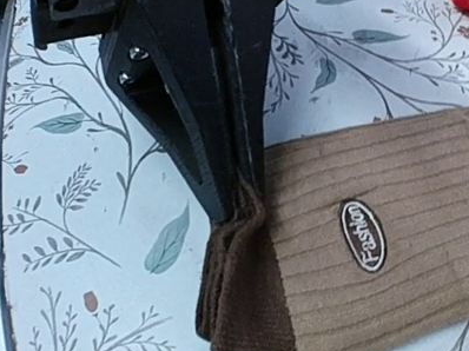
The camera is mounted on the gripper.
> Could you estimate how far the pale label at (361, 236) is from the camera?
The distance between the lens and the pale label at (361, 236) is 13.2 centimetres.
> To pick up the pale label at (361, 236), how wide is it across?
To fit around the pale label at (361, 236), the fingers should spread 1.3 centimetres.
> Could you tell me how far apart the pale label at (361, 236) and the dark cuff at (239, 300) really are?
A straight line from the pale label at (361, 236) to the dark cuff at (239, 300) would be 4.7 centimetres long.
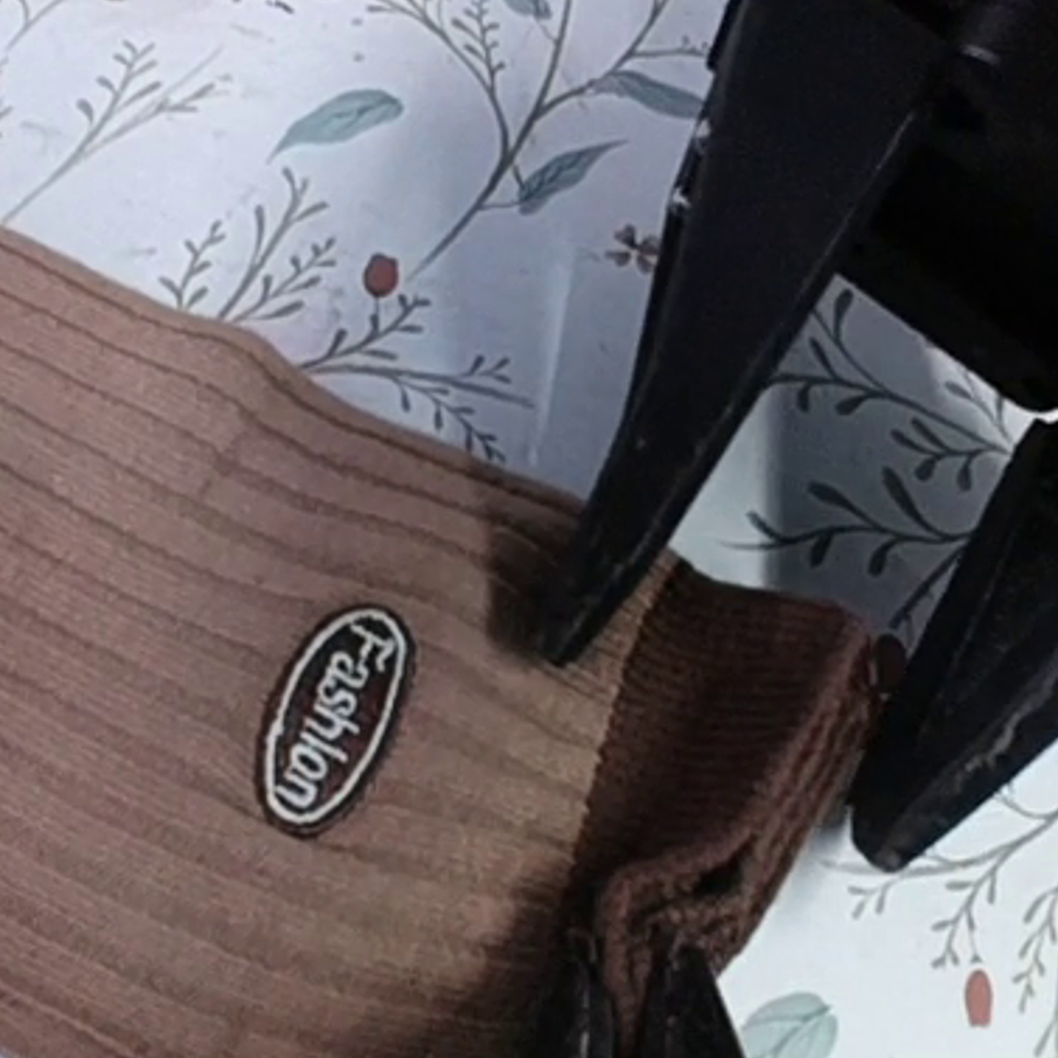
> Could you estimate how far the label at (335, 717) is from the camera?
The distance between the lens and the label at (335, 717) is 9.9 centimetres.
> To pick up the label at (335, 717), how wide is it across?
To fit around the label at (335, 717), the fingers should spread 1.4 centimetres.
